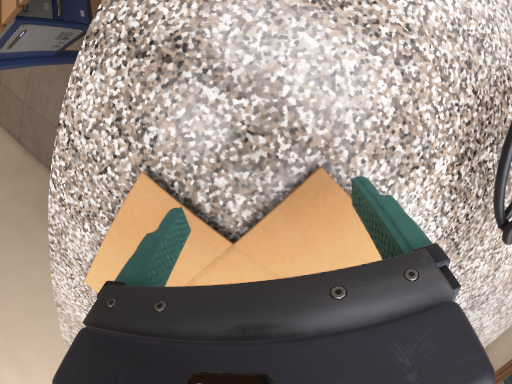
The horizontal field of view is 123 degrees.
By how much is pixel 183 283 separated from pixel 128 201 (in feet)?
0.341

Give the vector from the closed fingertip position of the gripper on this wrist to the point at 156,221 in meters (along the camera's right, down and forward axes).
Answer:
(-0.095, 0.017, 0.047)

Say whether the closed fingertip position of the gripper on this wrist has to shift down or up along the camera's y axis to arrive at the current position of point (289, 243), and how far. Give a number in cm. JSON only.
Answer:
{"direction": "down", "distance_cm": 3.5}

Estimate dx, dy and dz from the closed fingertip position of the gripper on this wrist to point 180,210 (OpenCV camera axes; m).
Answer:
(-0.057, 0.003, 0.000)

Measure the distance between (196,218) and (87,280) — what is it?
8.42 inches

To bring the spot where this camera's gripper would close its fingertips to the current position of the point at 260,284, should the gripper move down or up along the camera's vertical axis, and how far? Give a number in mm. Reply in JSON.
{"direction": "down", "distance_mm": 17}

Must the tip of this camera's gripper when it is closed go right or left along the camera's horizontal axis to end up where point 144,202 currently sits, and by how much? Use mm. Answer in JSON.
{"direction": "left", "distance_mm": 103}

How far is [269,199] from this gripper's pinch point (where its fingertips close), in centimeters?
4.4

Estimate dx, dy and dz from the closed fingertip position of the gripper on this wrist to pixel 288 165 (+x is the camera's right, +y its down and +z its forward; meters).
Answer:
(0.018, -0.030, 0.030)

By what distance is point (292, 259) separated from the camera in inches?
8.20

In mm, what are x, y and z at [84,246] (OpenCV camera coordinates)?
(-214, 68, 240)

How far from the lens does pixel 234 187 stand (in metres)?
0.193

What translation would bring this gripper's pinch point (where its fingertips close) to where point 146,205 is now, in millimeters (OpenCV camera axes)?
(-102, 3, 41)

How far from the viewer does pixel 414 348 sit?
3.3cm

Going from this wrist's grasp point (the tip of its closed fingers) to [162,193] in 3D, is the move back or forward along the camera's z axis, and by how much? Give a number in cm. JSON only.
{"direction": "forward", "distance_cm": 3.4}

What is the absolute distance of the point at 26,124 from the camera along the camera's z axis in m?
1.111

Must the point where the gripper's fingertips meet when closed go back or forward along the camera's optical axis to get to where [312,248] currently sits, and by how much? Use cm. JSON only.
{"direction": "forward", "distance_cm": 4.9}

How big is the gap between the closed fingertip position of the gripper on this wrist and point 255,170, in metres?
0.043

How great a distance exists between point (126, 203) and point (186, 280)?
10.0 cm

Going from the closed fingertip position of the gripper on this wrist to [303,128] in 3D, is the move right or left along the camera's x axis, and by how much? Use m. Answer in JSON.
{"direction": "right", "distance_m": 0.028}
